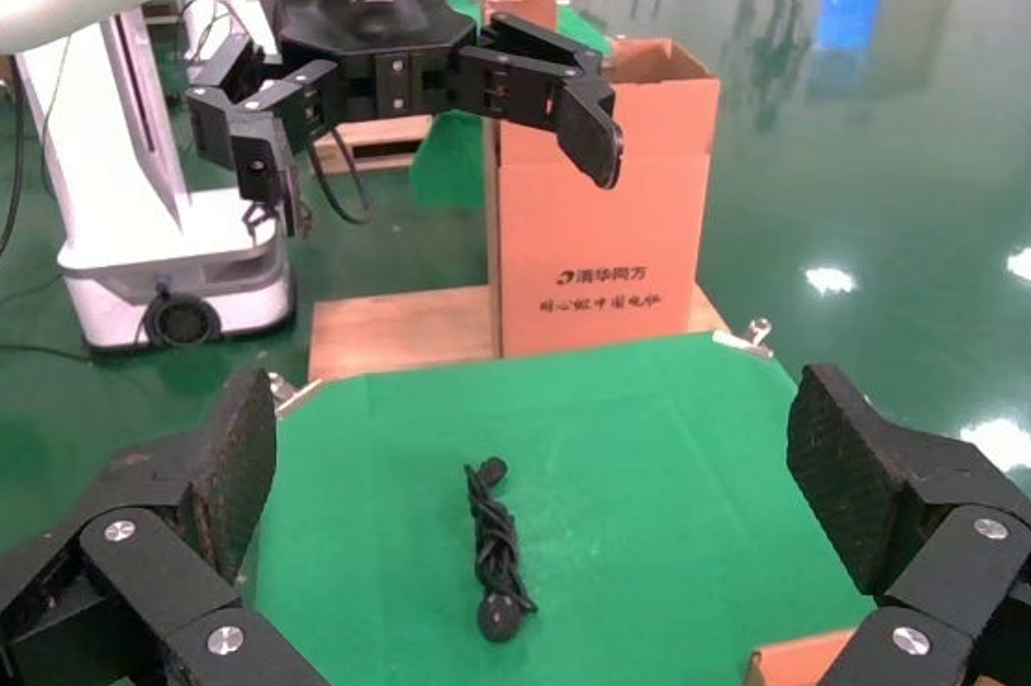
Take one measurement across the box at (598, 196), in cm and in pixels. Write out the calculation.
True size ~ 38.9 cm
Opposite edges: (487, 199), (704, 194)
Size in the image = sqrt((704 - 487)**2 + (199 - 194)**2) = 217 px
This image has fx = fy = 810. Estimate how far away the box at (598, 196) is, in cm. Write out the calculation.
Depth = focal length * true size / size in the image = 810 * 38.9 / 217 = 145.2 cm
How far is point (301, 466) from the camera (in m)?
0.823
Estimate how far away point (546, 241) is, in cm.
147.2
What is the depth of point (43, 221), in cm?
281.8
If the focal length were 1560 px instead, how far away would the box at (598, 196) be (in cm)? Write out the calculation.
Depth = focal length * true size / size in the image = 1560 * 38.9 / 217 = 279.6 cm
